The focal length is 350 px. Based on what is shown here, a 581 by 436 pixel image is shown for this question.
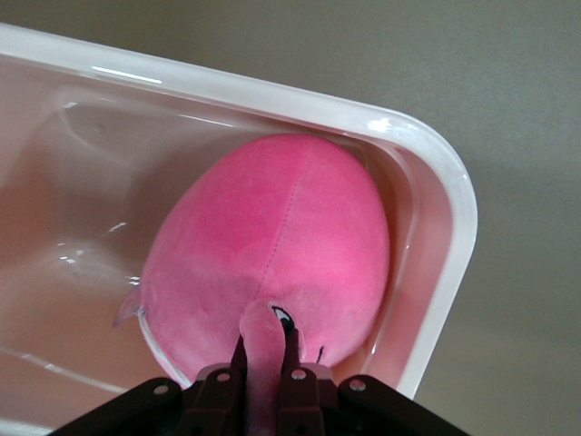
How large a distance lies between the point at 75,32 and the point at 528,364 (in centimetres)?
51.9

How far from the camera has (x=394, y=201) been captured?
27.6 centimetres

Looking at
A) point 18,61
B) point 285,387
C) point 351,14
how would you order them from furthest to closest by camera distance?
point 351,14
point 18,61
point 285,387

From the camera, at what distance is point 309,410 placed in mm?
93

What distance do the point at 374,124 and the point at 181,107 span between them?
0.193 metres

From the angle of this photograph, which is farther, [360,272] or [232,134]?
[232,134]

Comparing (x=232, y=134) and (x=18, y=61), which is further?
(x=232, y=134)

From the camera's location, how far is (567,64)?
0.272 meters

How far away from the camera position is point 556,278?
1.071 feet

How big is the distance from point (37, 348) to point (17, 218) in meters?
0.107

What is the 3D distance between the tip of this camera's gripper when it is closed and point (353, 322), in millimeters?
49

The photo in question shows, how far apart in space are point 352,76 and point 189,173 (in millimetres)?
160

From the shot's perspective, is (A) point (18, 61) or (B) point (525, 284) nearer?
(A) point (18, 61)

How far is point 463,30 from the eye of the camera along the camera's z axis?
268 mm

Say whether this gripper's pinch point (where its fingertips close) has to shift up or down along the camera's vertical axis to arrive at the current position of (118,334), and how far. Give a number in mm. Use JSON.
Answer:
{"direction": "down", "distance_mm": 40}

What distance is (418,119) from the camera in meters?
0.289

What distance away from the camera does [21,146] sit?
0.273m

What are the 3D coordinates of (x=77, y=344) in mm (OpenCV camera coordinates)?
(-174, 101, 281)

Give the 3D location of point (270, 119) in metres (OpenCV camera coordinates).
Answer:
(-0.018, -0.081, 0.284)

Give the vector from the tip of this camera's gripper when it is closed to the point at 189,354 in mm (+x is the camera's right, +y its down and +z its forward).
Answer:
(-38, 4, 2)

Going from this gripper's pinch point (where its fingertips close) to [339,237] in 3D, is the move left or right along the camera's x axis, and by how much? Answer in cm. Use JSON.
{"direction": "right", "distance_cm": 3.6}

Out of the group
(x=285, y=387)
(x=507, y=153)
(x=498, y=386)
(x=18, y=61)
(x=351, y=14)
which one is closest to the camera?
(x=285, y=387)

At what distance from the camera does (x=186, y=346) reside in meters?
0.167

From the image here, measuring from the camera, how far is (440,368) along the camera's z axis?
1.188 ft

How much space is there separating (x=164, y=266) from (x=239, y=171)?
6.6 centimetres

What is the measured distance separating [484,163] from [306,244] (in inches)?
8.12

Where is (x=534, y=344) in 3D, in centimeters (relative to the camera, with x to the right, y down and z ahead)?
(24.2, 12.6, 34.9)
